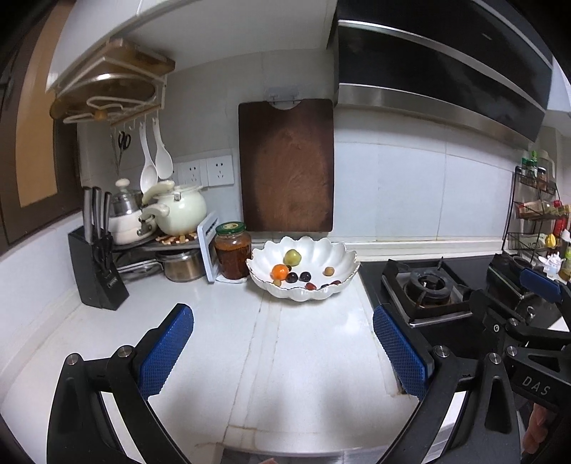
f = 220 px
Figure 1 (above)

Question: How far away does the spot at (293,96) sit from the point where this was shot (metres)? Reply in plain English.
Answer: Roughly 0.526 m from the viewpoint.

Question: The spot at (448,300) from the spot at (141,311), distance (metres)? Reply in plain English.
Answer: It comes to 0.757 m.

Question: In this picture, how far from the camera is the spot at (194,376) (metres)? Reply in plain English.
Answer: That's 0.303 m.

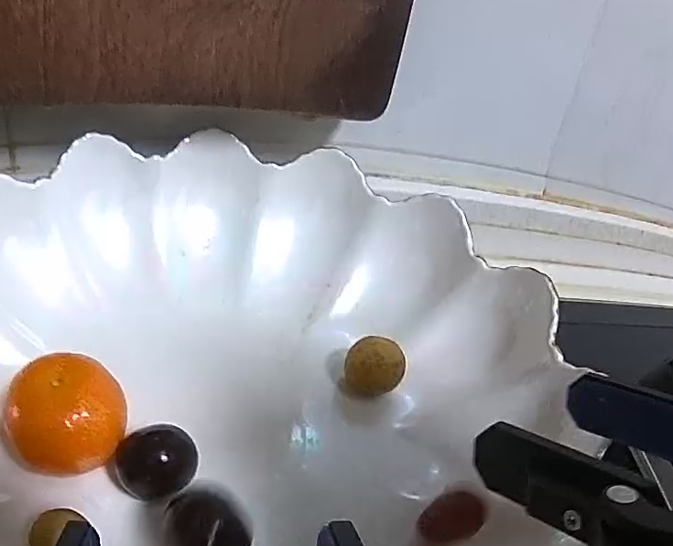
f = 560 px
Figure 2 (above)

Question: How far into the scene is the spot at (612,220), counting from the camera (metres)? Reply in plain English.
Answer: The camera is 0.409 m from the spot at (612,220).

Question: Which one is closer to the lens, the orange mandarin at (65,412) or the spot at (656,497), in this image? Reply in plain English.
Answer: The spot at (656,497), I think.

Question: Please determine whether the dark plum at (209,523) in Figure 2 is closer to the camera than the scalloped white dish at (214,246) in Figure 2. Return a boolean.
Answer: true

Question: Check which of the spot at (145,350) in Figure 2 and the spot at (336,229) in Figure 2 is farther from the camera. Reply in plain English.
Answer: It would be the spot at (336,229) in Figure 2.

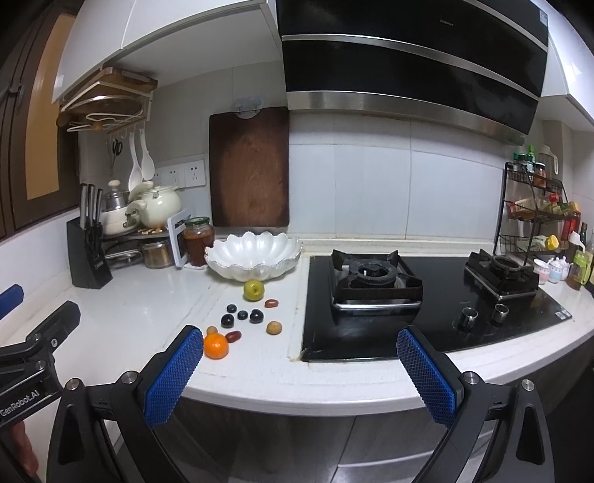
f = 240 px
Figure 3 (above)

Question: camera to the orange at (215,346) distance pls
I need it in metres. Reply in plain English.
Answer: I'd estimate 0.341 m.

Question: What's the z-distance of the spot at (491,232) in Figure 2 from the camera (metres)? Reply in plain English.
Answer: 0.379 m from the camera.

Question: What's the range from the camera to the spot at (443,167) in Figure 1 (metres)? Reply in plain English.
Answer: Looks like 0.556 m.

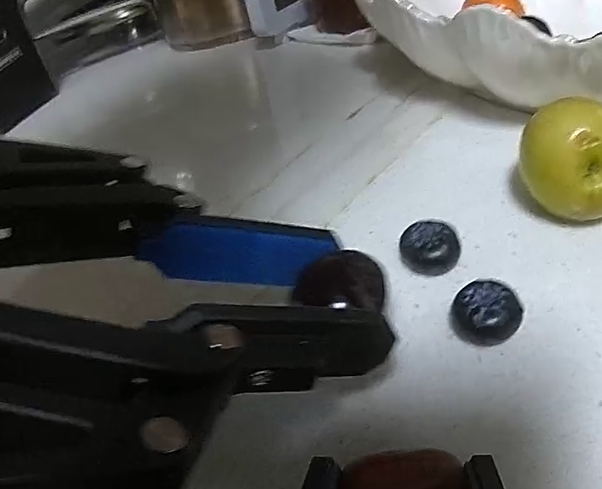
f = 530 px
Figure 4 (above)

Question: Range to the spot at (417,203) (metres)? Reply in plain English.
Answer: Maybe 0.218 m.

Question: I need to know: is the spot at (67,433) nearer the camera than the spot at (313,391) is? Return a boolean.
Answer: true

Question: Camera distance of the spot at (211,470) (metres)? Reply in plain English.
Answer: The depth is 0.145 m.

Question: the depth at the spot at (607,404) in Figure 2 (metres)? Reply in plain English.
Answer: About 0.161 m.

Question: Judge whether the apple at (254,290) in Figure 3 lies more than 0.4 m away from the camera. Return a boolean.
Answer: true

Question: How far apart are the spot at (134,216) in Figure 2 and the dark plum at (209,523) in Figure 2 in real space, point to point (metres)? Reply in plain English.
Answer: Just about 0.161 m.

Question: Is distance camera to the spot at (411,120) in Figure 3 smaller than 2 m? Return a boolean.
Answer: true

